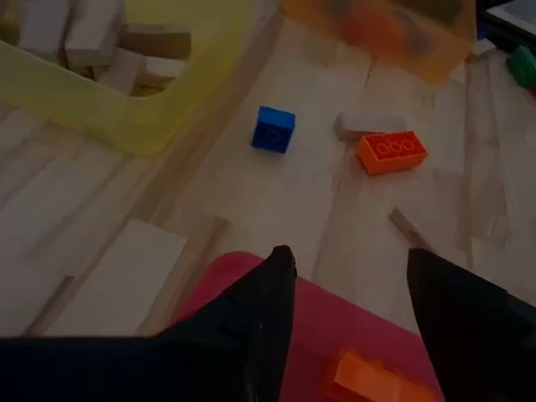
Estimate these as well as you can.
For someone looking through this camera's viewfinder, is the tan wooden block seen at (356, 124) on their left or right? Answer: Right
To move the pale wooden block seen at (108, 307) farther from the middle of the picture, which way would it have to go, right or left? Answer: Left
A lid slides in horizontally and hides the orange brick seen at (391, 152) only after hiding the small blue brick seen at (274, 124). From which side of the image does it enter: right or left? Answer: Left
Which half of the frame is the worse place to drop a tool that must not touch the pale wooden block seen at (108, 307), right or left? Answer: Left
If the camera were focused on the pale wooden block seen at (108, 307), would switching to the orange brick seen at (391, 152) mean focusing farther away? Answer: Yes
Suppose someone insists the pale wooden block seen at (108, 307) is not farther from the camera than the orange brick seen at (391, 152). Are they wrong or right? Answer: Right
